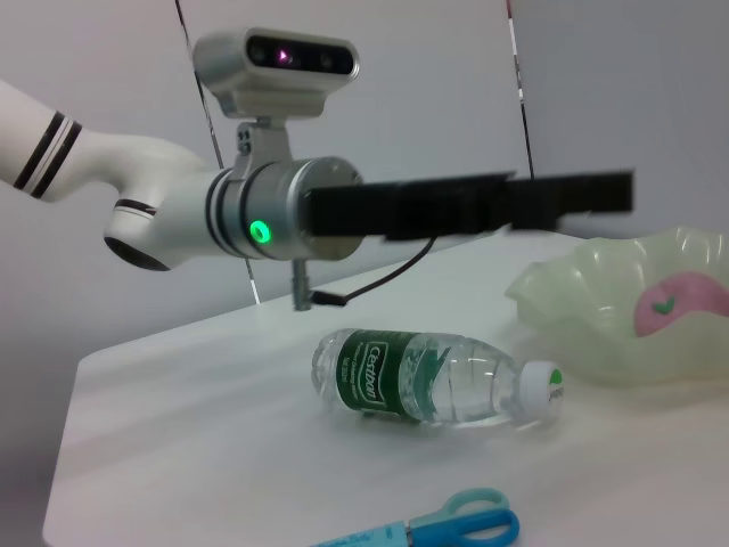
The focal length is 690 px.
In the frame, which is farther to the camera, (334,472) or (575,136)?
(575,136)

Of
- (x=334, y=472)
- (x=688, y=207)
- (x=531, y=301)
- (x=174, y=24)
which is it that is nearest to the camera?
(x=334, y=472)

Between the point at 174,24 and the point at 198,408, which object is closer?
the point at 198,408

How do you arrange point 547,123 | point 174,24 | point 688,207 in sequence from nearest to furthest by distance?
point 688,207
point 174,24
point 547,123

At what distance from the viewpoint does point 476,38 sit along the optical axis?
883mm

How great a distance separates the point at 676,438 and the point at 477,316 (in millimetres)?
275

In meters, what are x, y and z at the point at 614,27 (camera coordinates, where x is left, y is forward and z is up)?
(-0.249, 0.717, 0.255)

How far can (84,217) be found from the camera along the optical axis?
797 millimetres

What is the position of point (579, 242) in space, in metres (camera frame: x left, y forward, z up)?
(-0.251, 0.841, 0.040)

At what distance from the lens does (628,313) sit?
1.866ft

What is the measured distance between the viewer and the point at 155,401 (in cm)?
62.3

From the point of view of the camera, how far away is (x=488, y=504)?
37.4 centimetres

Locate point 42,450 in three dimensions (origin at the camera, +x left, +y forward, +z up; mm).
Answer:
(397, 840, -212)

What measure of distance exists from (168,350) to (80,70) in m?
0.321

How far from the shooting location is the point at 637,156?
0.738 m

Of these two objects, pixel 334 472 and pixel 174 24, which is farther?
pixel 174 24

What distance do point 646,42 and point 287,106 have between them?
0.450 meters

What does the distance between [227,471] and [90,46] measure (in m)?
0.520

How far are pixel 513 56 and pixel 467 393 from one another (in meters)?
0.599

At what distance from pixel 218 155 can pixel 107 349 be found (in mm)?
261

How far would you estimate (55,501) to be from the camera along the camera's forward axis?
0.482m

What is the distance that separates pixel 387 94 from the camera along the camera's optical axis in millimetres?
867

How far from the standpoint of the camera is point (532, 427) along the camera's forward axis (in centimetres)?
44.6
